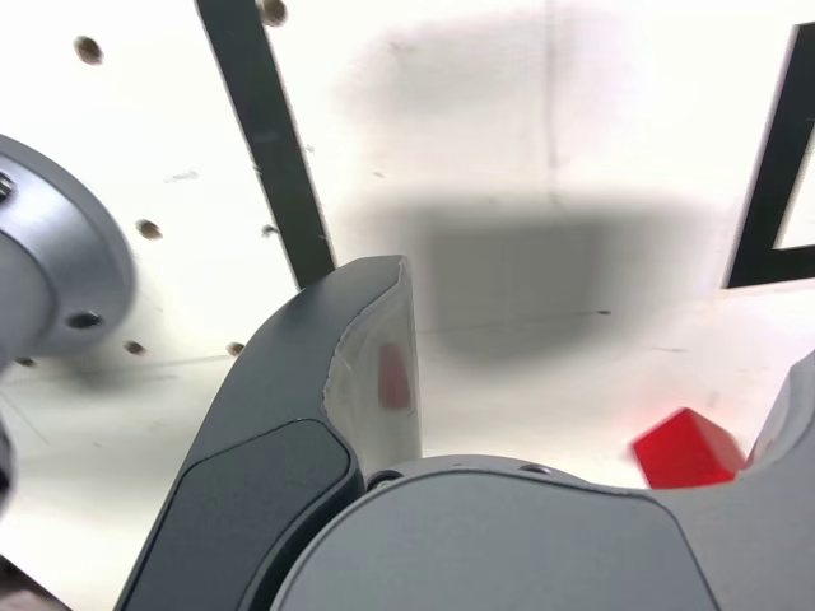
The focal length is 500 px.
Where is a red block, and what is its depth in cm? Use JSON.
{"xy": [687, 448], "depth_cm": 25.8}
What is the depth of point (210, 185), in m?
0.193
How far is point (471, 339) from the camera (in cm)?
24.1
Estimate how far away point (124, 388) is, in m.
0.260
